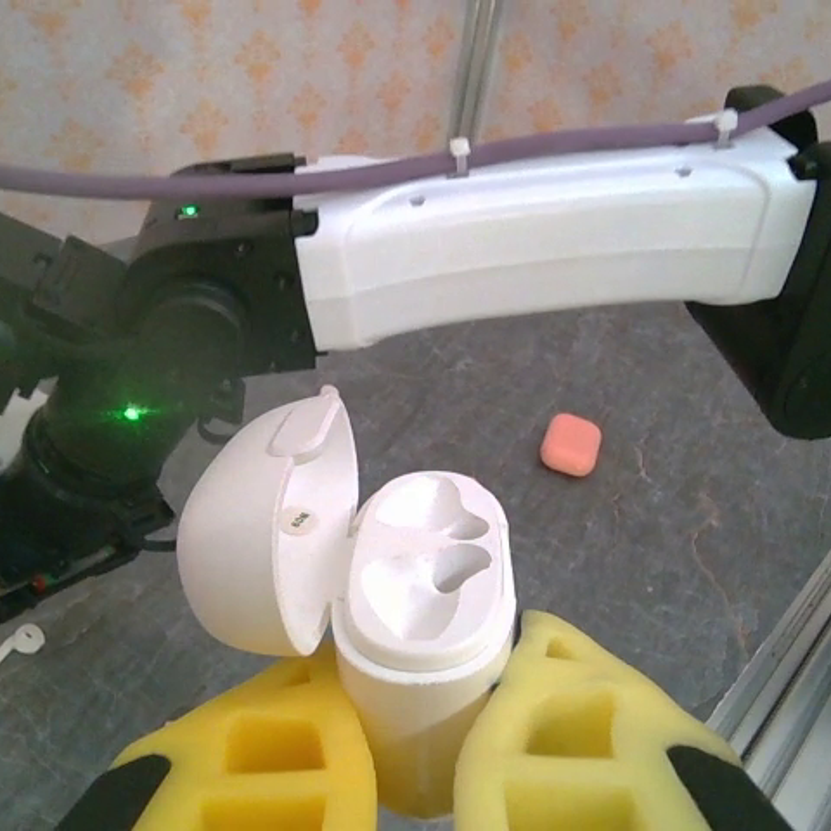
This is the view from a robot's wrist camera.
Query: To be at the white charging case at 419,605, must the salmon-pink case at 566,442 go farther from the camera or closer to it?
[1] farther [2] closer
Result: 2
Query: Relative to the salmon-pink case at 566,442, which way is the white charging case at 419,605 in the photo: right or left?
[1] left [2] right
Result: 1
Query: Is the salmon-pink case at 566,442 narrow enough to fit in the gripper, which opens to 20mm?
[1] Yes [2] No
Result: 2
